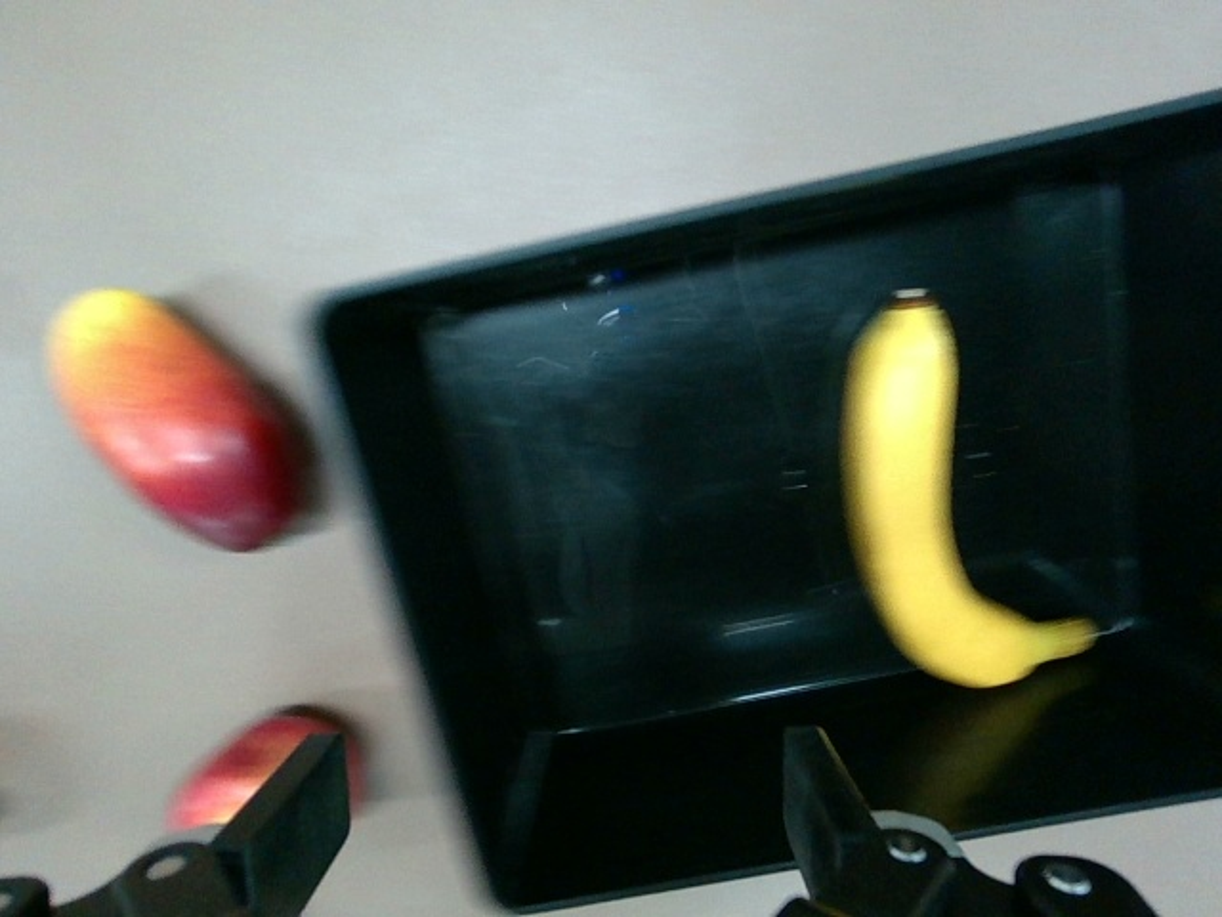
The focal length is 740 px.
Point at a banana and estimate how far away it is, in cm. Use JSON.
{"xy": [917, 497], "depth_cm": 30.4}
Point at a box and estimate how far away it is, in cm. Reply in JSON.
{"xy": [440, 574], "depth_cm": 29.9}
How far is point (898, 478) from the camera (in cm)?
30.2
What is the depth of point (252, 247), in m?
0.317
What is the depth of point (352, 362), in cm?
25.5
